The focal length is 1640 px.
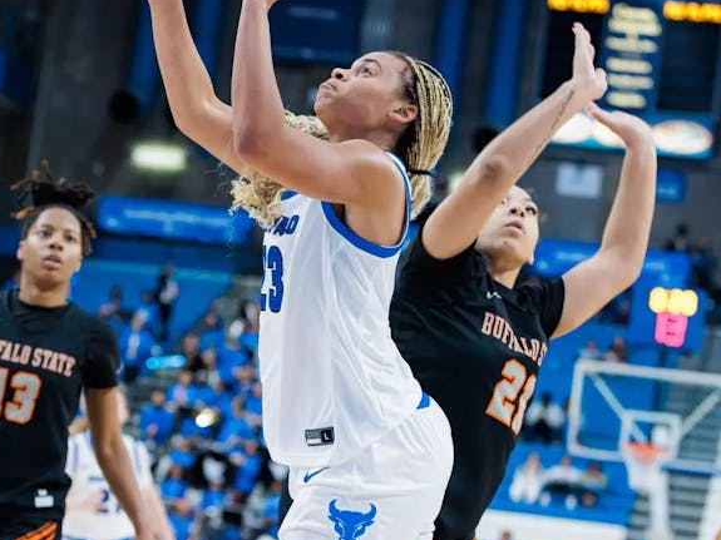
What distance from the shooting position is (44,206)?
6.07m

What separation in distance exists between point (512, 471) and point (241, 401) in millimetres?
3679

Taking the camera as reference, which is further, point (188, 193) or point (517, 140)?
point (188, 193)

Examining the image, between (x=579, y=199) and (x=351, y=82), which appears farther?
(x=579, y=199)

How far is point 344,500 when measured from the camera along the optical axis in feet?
12.1

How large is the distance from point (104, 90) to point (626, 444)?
1441 centimetres

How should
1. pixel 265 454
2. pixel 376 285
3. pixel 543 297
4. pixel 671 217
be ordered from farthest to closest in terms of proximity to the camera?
pixel 671 217 > pixel 265 454 > pixel 543 297 > pixel 376 285

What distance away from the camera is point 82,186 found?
20.4 feet

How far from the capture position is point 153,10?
4.36 m

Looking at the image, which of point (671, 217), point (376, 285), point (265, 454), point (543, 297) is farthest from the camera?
point (671, 217)

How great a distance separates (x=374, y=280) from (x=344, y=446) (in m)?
0.39

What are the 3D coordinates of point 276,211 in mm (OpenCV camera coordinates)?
(-208, -146, 4063)

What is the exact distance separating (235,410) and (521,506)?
407 centimetres

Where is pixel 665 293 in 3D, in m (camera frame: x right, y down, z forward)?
(4.50, 0.35, 24.41)

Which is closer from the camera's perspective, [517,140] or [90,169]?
[517,140]

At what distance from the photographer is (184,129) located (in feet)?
14.8

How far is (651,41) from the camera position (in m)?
28.2

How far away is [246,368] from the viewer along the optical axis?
23124mm

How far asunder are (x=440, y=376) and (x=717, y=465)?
51.4 feet

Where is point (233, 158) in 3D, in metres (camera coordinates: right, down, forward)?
(-0.33, -0.29, 4.25)

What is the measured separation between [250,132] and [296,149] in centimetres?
11

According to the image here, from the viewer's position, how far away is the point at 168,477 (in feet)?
64.4

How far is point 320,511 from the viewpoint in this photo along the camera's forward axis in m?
3.70
